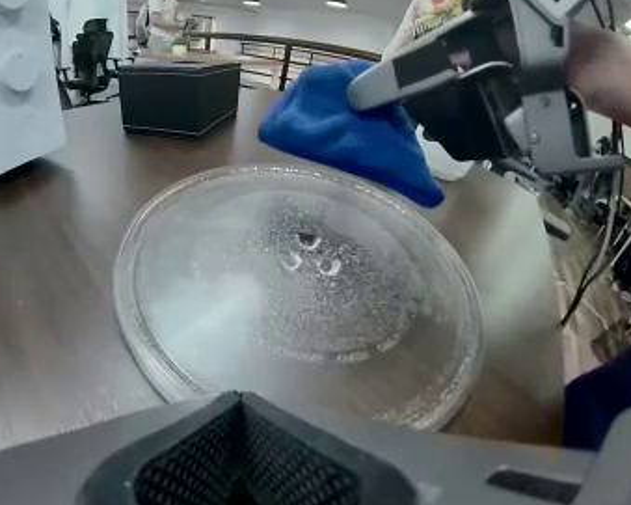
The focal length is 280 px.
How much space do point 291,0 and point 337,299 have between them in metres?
5.51

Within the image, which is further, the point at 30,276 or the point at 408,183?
the point at 408,183

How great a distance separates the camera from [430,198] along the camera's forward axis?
0.21 meters

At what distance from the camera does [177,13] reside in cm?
209.4

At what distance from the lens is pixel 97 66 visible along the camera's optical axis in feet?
7.60

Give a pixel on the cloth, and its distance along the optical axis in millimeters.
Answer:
(349, 133), 207 millimeters

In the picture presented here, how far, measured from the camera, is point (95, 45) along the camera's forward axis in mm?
2155

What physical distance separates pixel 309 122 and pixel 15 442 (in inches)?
10.36

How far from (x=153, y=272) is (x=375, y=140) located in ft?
0.59

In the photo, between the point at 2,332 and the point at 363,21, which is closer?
the point at 2,332

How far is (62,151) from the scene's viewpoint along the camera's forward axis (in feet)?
0.81

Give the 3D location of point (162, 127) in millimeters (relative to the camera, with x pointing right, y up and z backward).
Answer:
(-202, 177, -329)

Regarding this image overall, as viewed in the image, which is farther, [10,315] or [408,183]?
[408,183]

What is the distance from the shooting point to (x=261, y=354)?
134 mm

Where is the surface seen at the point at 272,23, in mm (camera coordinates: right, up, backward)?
(-507, 3921, -4029)

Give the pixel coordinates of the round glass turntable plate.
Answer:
(293, 287)

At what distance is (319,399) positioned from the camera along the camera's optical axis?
0.411 ft

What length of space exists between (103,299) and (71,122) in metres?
0.43

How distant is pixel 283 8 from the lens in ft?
12.70
